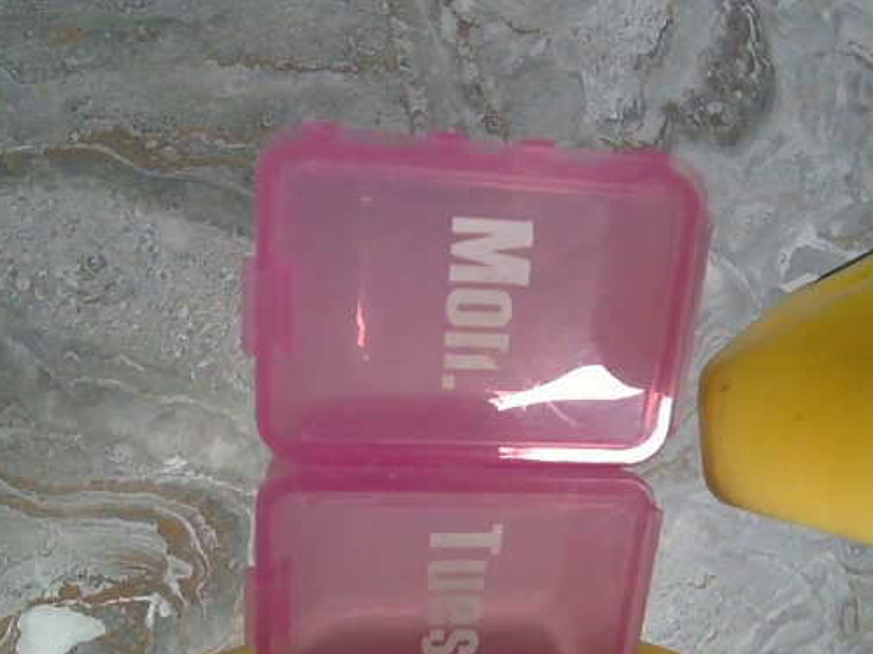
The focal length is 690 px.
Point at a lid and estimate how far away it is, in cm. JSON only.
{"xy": [461, 298], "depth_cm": 5.8}
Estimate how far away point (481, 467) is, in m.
0.064
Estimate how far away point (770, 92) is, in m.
0.372
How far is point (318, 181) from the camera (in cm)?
5.5
